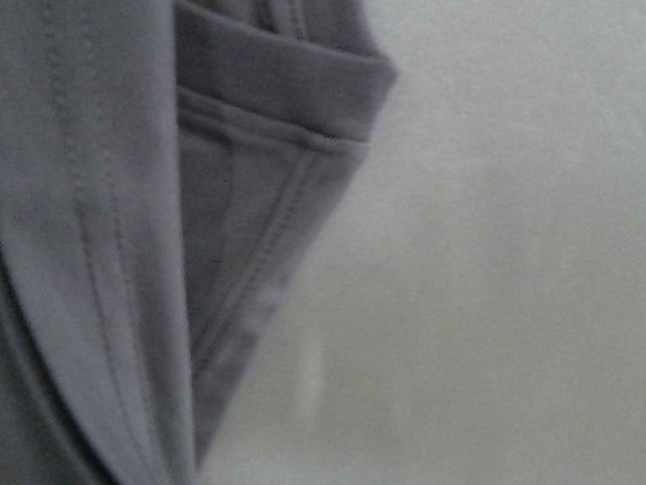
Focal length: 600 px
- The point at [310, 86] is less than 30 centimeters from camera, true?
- yes
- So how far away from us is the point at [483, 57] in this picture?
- 14.6 centimeters
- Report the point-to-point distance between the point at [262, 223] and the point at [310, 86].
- 3.3 centimeters
